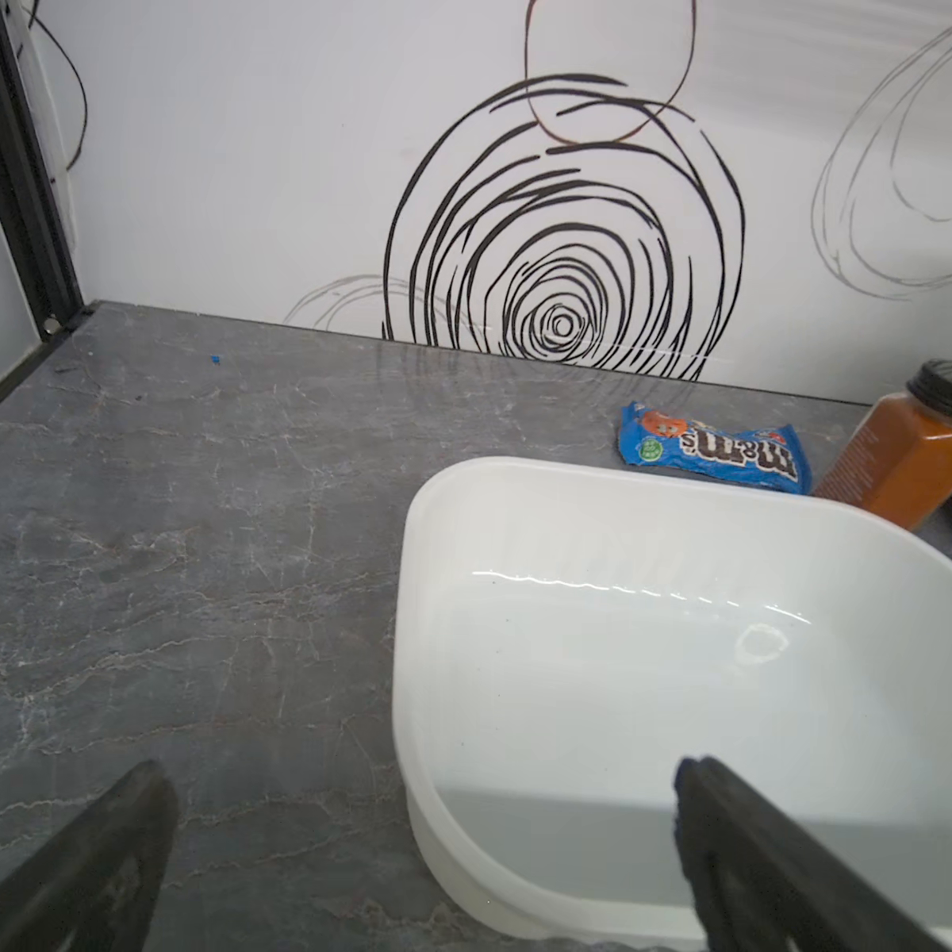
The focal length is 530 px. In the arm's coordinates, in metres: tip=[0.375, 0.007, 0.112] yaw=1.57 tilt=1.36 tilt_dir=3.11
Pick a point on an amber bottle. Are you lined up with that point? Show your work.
Amber bottle: at (918, 447)
Where the gripper would land, going straight down: (375, 947)
Gap right in the image ≈ 0.271 m
Gap up in the image ≈ 0.189 m
Image right, in the arm's axes = (cos(yaw), sin(yaw)) = (cos(1.57), sin(1.57)) = (0.001, 1.000)
Image up, in the arm's axes = (-sin(yaw), cos(yaw)) = (-1.000, 0.001)
Move = gap right * image right + gap up * image up = 0.271 * (0.001, 1.000) + 0.189 * (-1.000, 0.001) = (-0.189, 0.271) m
New position = tip + move = (0.375, 0.007) + (-0.189, 0.271) = (0.186, 0.278) m
Distance to move = sqrt((-0.189)^2 + 0.271^2) = 0.330 m
Lined up (within 0.02 m)? 0.330 >= 0.02, so no
